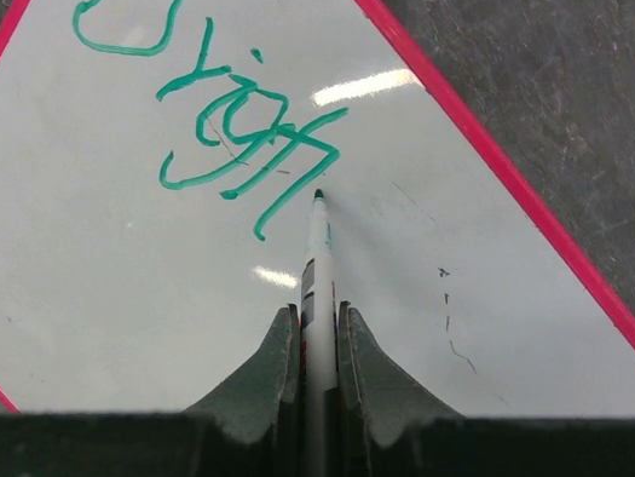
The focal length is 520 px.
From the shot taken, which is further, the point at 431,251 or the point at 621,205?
the point at 621,205

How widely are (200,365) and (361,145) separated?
0.436 ft

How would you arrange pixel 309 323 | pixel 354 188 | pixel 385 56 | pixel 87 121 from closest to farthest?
1. pixel 309 323
2. pixel 385 56
3. pixel 354 188
4. pixel 87 121

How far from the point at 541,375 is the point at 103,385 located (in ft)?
0.71

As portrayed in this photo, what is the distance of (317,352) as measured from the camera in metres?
0.10

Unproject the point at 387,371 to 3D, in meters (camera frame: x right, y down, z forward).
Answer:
(0.012, 0.023, 0.091)

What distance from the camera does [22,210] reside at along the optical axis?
0.811 ft

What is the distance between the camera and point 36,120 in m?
0.22

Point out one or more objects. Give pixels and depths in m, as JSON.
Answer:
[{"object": "white marker", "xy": [317, 252], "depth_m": 0.160}, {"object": "whiteboard", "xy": [61, 271], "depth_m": 0.255}]

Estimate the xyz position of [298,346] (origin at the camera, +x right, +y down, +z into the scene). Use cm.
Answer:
(-0.4, 2.2, 10.7)

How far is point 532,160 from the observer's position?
396 mm

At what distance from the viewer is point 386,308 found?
195mm

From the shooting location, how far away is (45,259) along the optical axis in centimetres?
25.5

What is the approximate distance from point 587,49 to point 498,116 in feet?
0.32

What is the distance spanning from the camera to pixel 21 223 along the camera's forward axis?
251mm

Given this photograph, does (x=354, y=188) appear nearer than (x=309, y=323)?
No

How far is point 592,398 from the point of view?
0.574 feet

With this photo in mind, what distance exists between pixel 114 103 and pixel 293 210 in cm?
8.2
